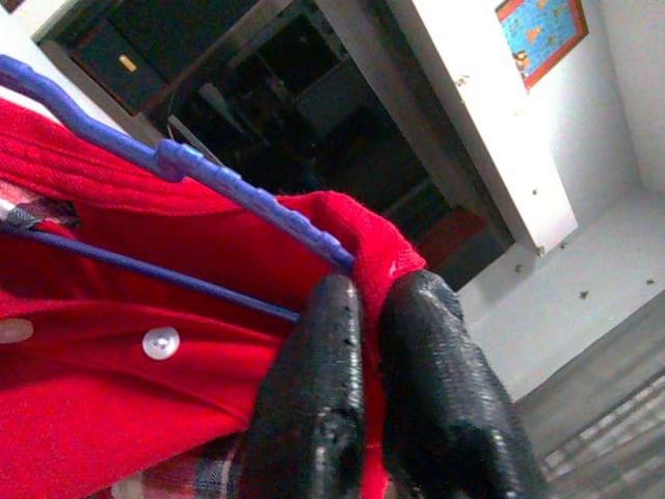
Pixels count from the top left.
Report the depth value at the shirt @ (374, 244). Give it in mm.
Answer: That's 95 millimeters.
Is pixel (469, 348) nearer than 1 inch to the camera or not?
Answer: No.
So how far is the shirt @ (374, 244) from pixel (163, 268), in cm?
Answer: Estimated: 6.7 centimeters.
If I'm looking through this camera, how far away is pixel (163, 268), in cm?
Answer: The camera is 12.4 centimeters from pixel (163, 268).
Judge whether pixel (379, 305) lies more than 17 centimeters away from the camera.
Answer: No.
